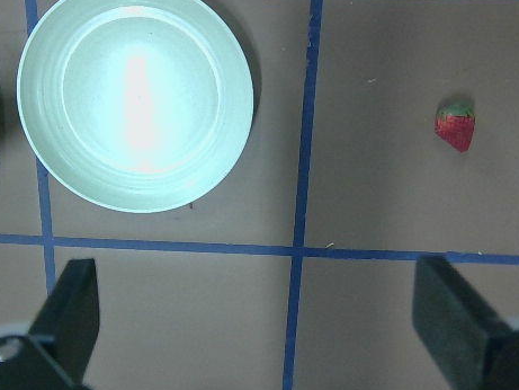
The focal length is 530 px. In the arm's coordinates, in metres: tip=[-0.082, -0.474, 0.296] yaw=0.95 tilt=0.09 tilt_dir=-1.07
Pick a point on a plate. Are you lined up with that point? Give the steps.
Plate: pixel (135, 96)
Where the gripper would land: (251, 89)
Gap right in the picture ≈ -0.100 m
Gap up in the picture ≈ -0.009 m
Picture right, in the arm's axes = (cos(yaw), sin(yaw)) = (cos(0.95), sin(0.95)) = (0.582, 0.813)
Picture up, in the arm's axes = (-sin(yaw), cos(yaw)) = (-0.813, 0.582)
Move = gap right * picture right + gap up * picture up = -0.100 * (0.582, 0.813) + (-0.009) * (-0.813, 0.582) = (-0.051, -0.087) m
Goal = tip + move = (-0.082, -0.474) + (-0.051, -0.087) = (-0.133, -0.561) m
Length of the move = sqrt((-0.051)^2 + (-0.087)^2) = 0.101 m
Lined up (within 0.02 m)? 0.101 >= 0.02, so no
